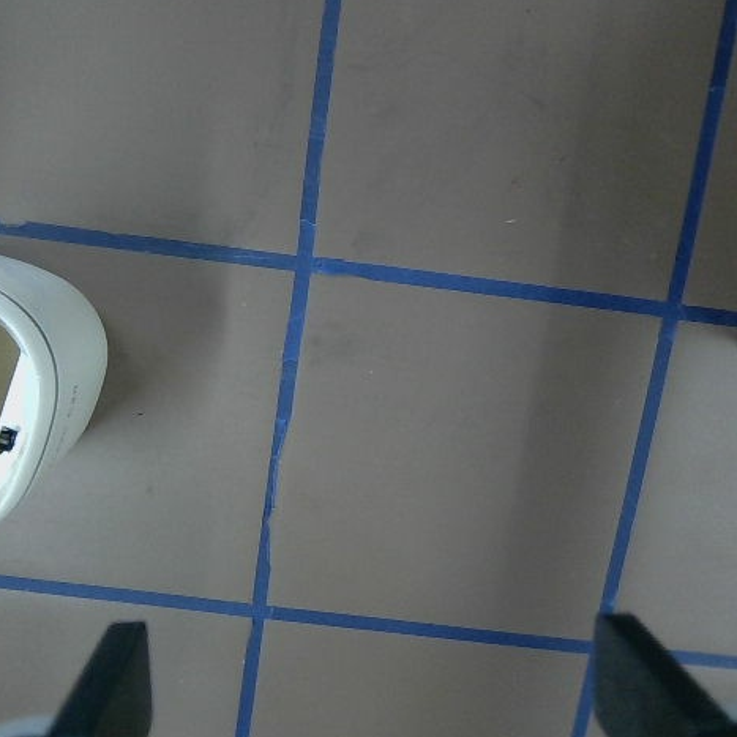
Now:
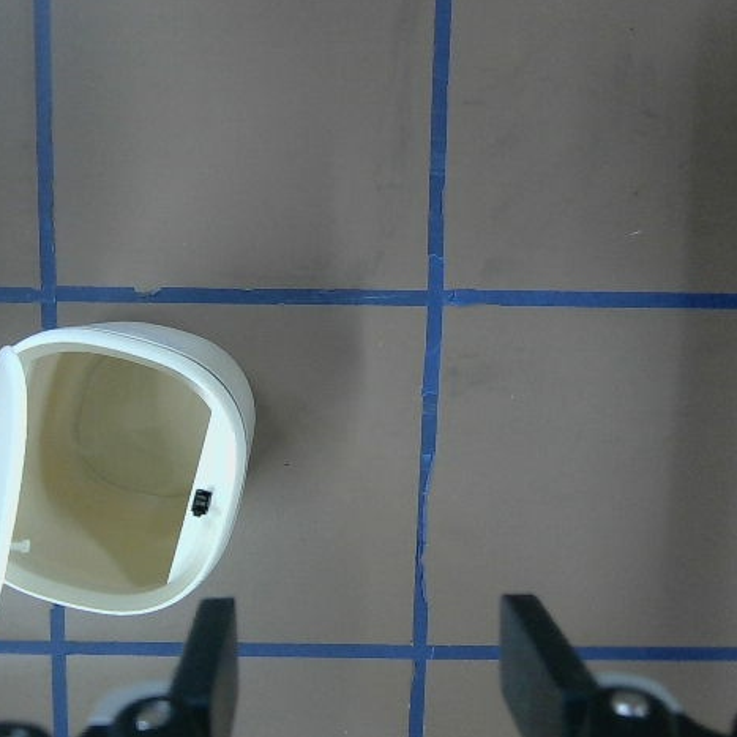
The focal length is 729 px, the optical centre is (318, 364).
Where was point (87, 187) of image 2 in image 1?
out of view
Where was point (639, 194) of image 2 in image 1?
[518, 182]
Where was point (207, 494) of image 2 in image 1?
[12, 433]
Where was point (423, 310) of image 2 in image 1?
[291, 274]
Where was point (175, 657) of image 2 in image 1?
[16, 592]
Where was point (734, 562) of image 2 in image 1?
[574, 557]
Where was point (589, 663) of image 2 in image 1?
[423, 639]
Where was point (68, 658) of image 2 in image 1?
out of view
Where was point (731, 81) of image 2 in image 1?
[623, 77]
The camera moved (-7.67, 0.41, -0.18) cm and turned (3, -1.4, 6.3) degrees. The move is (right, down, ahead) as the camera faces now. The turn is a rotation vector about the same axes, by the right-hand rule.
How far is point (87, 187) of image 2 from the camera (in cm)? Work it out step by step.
In image 1: out of view, so can't triangulate
Depth ~ 44.6 cm
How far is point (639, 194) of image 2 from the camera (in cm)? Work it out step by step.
In image 1: (518, 182)
Lens distortion: small
With the camera's turn undone = (518, 182) rotated by (-3, 1.4, -6.3) degrees = (516, 199)
Parallax in x = 516 - 639 = -123 px
Pixels from centre = 516 - 318 = 198 px
Depth = (focal length * move right - pixels from centre * move ahead) / parallax = (729 * (-7.67) - 198 * (-0.18)) / (-123) = (-5591.43 - (-35.64)) / (-123) = -5555.79 / (-123) = 45.2 cm
